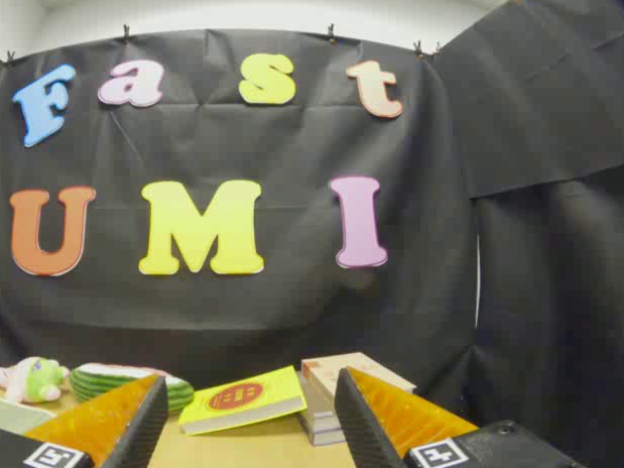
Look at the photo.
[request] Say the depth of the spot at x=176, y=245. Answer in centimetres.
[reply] 82.9 centimetres.
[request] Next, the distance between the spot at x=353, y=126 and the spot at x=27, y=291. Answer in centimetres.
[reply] 118.2 centimetres.
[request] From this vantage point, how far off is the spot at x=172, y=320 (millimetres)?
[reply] 792 millimetres.
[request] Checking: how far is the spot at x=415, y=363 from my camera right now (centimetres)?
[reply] 92.1 centimetres.
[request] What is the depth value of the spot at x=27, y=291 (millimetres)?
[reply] 687 millimetres.
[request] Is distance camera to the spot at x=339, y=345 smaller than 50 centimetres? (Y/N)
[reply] N.
